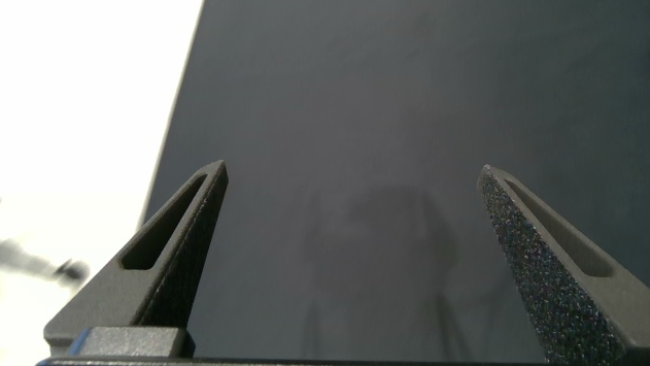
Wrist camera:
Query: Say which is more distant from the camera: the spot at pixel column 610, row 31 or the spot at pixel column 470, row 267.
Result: The spot at pixel column 610, row 31
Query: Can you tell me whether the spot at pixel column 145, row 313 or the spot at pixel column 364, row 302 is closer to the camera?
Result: The spot at pixel column 145, row 313
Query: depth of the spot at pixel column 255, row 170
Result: Approximately 13.7 inches
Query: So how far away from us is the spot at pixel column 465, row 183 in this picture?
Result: Approximately 11.6 inches
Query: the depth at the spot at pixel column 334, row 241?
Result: Approximately 11.7 inches
